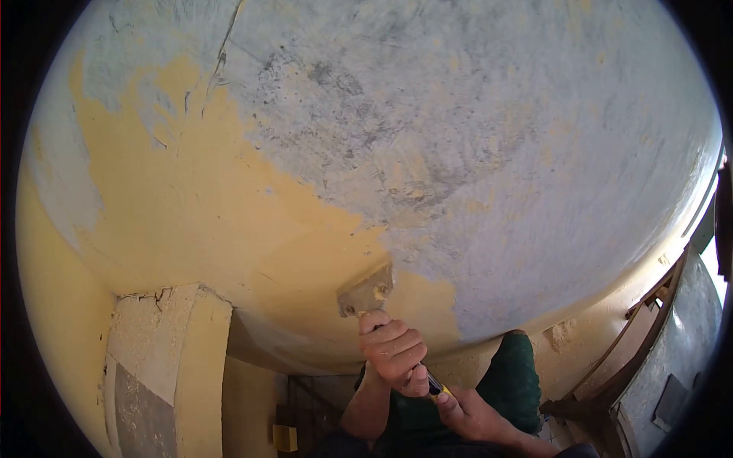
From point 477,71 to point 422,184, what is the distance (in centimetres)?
9.1

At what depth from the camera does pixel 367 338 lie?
0.235 metres

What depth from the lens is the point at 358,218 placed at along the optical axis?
7.56 inches

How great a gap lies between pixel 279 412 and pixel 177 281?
127.9 cm

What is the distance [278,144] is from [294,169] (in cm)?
2.2

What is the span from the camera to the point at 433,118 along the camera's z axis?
0.131 m

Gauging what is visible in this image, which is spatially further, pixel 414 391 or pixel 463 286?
pixel 463 286

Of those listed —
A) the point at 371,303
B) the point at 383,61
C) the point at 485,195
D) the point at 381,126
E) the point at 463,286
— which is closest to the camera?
the point at 383,61

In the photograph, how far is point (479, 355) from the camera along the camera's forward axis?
0.978 m

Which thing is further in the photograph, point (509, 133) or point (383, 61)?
point (509, 133)

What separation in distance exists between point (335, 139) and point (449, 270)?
7.83 inches

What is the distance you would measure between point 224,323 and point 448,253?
0.355 m

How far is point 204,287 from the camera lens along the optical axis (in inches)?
11.18

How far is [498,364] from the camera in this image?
1.876ft

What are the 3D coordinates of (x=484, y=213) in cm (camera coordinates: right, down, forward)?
(9.9, -0.9, 19.6)

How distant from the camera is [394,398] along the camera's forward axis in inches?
19.87

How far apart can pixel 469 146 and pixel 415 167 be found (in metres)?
0.041

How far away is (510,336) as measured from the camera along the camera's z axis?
615 millimetres

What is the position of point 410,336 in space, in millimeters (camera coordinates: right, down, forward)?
(38, 123, 232)

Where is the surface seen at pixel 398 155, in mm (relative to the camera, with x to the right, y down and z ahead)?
(15, -45, 151)

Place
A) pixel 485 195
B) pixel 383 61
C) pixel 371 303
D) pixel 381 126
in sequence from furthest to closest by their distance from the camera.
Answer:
pixel 371 303
pixel 485 195
pixel 381 126
pixel 383 61

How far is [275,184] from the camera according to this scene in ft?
0.525
